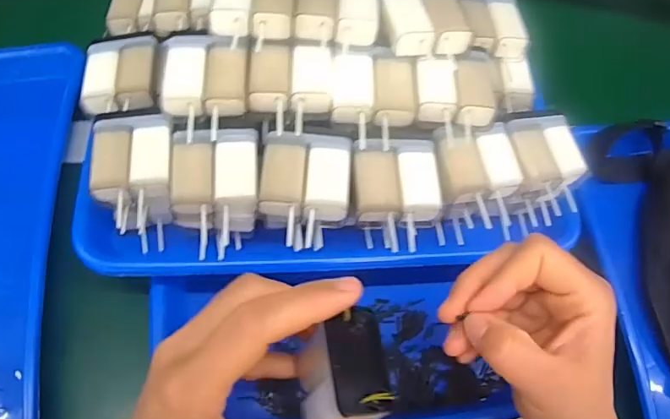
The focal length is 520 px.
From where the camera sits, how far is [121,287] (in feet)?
1.085

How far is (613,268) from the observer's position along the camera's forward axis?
1.162 feet

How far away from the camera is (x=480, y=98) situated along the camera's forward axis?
0.279 metres

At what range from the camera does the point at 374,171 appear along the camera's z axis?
0.926ft

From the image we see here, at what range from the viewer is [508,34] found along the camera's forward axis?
1.013ft

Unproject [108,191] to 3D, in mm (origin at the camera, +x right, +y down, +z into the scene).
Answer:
(-125, -9, 267)

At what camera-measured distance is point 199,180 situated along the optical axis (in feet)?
0.876

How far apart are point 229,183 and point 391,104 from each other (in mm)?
97

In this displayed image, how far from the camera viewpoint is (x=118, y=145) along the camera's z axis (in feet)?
0.881

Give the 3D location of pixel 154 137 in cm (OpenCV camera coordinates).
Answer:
(-10.0, -3.9, 27.4)

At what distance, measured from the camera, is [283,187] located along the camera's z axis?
0.879 feet

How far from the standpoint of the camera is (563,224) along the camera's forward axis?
12.93 inches

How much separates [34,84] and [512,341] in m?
0.402

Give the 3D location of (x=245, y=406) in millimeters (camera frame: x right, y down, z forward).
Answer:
(-57, 125, 311)
